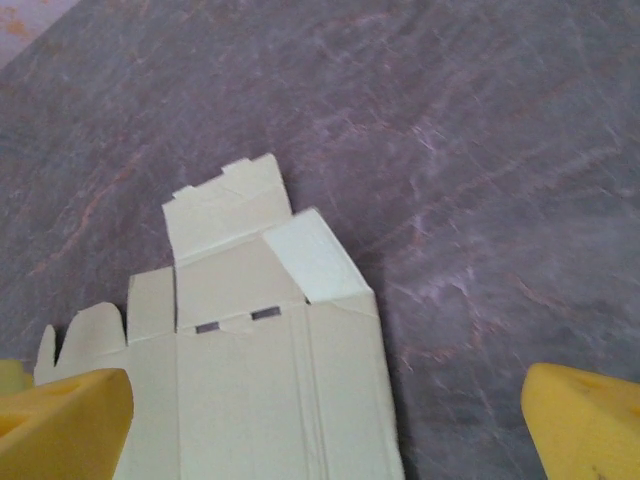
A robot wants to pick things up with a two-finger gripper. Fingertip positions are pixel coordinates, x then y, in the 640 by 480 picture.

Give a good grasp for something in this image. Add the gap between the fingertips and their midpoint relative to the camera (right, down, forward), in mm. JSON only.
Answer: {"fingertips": [[278, 279], [380, 247]], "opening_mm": 58, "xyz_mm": [1, 13, 186]}

